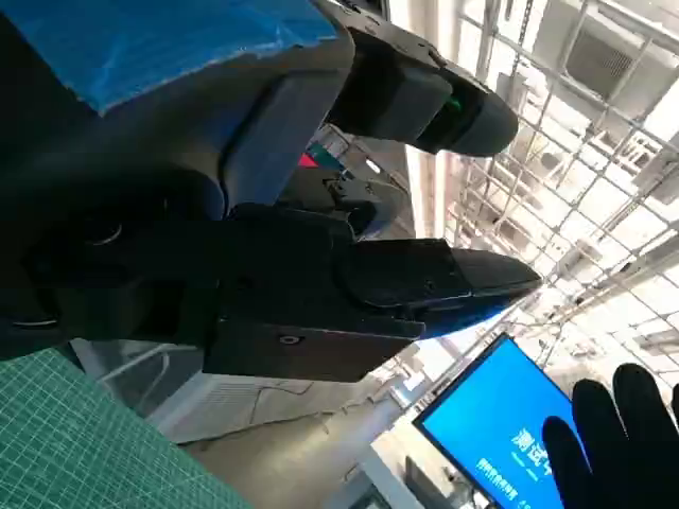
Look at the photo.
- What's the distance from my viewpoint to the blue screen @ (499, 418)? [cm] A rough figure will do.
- Approximately 107 centimetres.
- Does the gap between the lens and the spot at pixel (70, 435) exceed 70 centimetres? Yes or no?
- No
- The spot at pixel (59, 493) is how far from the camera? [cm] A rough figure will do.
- Its depth is about 29 centimetres.
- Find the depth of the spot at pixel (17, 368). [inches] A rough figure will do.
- 13 inches from the camera.
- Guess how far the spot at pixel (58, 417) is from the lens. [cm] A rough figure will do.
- About 34 centimetres from the camera.
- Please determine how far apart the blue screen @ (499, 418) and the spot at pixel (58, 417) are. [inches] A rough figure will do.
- They're about 40 inches apart.
